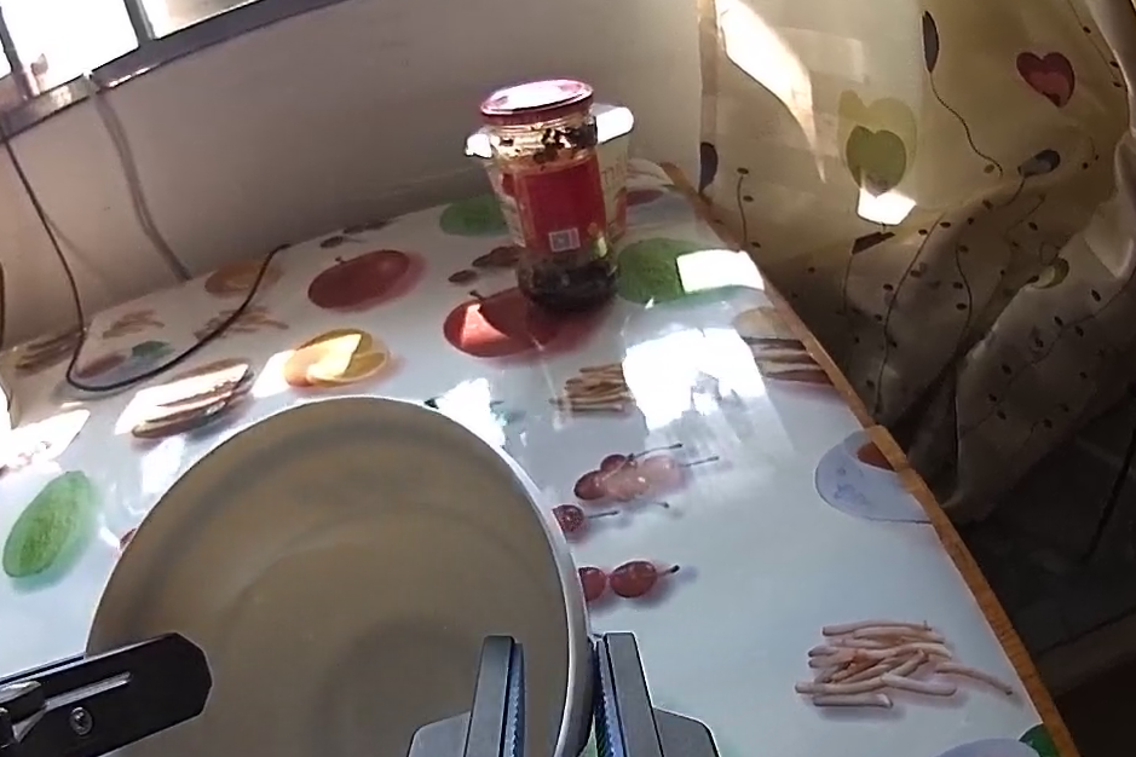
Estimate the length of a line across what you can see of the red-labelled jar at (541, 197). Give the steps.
Real span ≈ 6.1 cm
Endpoints: (501, 203), (604, 189)
Apparent span = √((604 − 501)² + (203 − 189)²) = 104 px
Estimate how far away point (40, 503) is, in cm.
41.7
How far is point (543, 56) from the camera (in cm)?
57.8
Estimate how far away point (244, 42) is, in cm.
53.5
